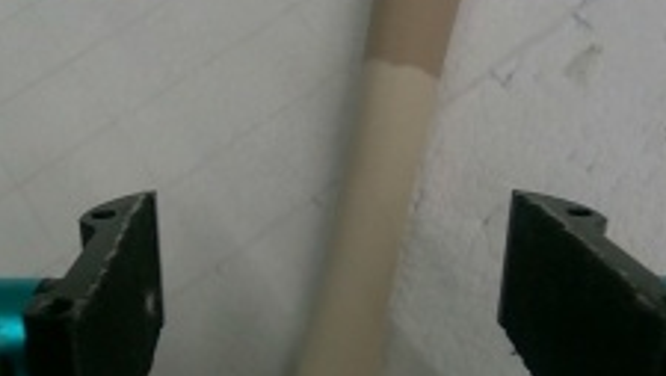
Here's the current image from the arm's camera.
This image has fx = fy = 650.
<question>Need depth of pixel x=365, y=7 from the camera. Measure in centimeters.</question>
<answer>14.5 cm</answer>
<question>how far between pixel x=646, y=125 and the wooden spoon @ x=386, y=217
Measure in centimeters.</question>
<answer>5.6 cm</answer>
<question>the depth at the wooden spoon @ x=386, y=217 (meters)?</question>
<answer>0.126 m</answer>
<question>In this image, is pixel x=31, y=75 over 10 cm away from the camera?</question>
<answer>yes</answer>
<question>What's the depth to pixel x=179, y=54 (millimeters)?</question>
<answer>140 mm</answer>
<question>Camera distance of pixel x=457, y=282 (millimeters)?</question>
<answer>122 mm</answer>
